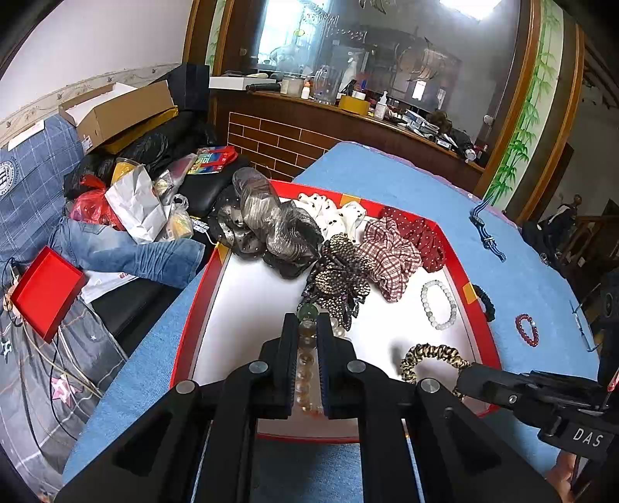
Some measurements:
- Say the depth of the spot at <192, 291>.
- 191 millimetres
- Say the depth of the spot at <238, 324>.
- 168 millimetres
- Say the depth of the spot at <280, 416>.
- 67 millimetres
